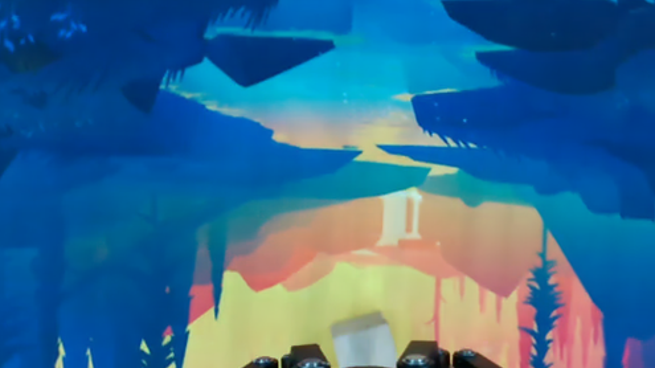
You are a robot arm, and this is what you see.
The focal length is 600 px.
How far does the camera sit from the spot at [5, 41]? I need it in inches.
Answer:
13 inches
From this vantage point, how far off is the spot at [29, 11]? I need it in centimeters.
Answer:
32 centimeters
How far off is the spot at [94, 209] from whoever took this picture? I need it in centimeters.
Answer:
33 centimeters
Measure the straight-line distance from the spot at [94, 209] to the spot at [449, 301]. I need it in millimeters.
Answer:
196 millimeters
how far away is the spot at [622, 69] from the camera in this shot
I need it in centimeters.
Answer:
32 centimeters
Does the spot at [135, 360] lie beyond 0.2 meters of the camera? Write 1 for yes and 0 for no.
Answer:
1
